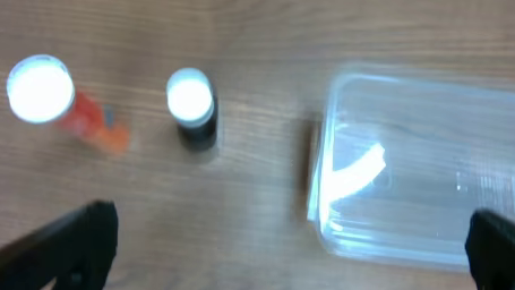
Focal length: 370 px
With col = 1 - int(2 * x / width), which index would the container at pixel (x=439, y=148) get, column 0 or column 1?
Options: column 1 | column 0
column 0
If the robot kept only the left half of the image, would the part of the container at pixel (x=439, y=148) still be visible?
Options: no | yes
no
